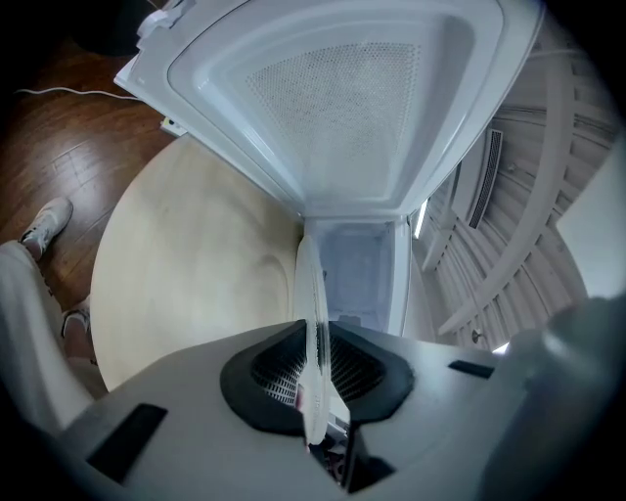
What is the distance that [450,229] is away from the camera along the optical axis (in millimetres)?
2434

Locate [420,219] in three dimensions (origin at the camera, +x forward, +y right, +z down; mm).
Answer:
(2995, 2506, -718)

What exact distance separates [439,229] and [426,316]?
1.84 meters

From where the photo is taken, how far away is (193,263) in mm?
117

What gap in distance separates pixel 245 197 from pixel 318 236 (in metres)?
0.21

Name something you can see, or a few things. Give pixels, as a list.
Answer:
- plate (313,295)

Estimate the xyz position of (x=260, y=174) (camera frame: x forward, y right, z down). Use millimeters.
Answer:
(163, -64, -92)

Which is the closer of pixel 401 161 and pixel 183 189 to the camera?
pixel 183 189

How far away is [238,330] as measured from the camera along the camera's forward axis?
6.61 inches

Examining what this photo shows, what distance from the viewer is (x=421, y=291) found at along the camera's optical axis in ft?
9.55

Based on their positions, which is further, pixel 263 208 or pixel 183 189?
pixel 263 208

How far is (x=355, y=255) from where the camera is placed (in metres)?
0.55

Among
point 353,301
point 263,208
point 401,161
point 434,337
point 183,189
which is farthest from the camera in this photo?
point 434,337

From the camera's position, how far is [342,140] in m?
0.12

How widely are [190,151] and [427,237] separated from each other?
4.40 meters

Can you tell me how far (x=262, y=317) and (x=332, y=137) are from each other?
258mm

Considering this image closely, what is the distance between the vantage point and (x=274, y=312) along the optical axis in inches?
10.05

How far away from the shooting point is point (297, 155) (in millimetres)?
145
